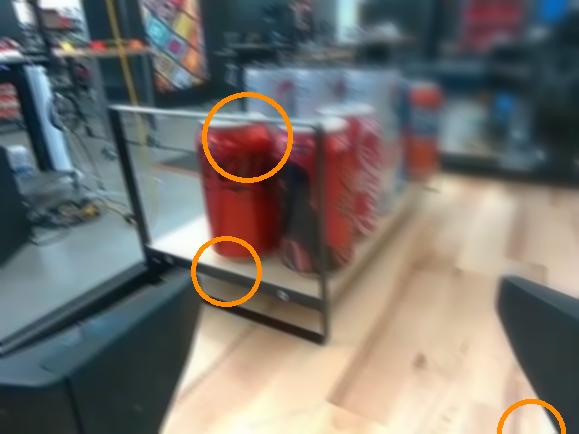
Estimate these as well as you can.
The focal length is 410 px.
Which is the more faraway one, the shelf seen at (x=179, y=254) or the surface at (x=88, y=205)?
The surface at (x=88, y=205) is further away.
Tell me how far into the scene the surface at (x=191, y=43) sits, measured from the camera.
554.8 centimetres, roughly.
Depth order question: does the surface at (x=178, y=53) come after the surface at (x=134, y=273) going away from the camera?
yes
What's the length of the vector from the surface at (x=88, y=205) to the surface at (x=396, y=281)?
approx 288.4 centimetres
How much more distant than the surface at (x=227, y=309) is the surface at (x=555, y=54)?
Around 7.3 centimetres deeper.
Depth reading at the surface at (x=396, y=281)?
About 41.0 centimetres from the camera.
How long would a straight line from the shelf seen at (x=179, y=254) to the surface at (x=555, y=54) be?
Around 47.3 centimetres, point to point.
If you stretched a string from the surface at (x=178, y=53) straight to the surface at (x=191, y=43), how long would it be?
I'd say 22.5 centimetres.
